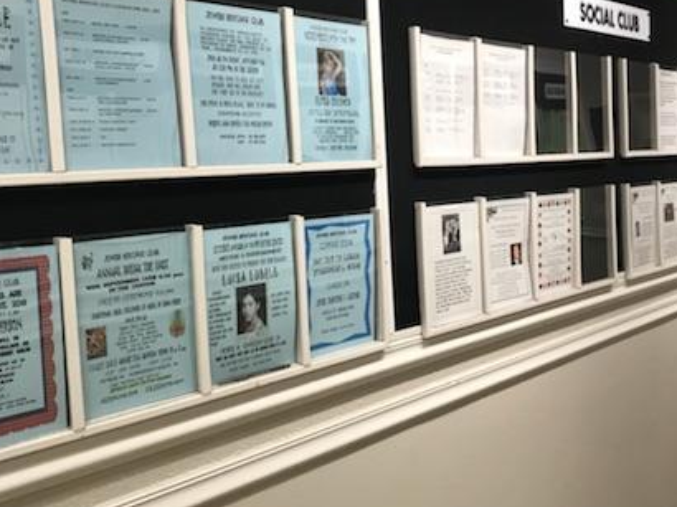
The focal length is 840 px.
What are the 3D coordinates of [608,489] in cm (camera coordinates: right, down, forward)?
(93, 82, 285)

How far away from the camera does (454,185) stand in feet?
7.11

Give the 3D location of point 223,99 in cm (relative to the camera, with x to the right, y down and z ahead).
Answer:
(-22, -29, 161)

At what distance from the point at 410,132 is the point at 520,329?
724 mm

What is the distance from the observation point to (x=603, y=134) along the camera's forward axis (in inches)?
107

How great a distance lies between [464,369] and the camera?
2246 mm

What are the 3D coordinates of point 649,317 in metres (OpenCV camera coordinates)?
(1.15, 0.24, 3.04)

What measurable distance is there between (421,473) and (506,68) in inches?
43.9

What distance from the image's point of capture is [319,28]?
1.78 m

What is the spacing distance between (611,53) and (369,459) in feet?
5.46

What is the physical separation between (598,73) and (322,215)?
134cm

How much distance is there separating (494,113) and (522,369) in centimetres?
75

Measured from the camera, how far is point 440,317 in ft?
6.93

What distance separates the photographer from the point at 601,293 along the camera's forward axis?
2.79m

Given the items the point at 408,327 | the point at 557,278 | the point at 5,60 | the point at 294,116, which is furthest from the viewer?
the point at 557,278

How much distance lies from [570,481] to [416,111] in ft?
4.49

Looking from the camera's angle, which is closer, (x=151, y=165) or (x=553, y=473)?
(x=151, y=165)

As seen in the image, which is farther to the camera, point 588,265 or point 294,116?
point 588,265

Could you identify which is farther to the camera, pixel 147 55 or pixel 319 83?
pixel 319 83

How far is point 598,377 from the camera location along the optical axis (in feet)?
9.14

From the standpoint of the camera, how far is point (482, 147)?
2230mm

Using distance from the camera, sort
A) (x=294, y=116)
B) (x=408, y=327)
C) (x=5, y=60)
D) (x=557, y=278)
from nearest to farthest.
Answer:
(x=5, y=60) < (x=294, y=116) < (x=408, y=327) < (x=557, y=278)

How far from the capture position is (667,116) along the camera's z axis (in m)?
3.09
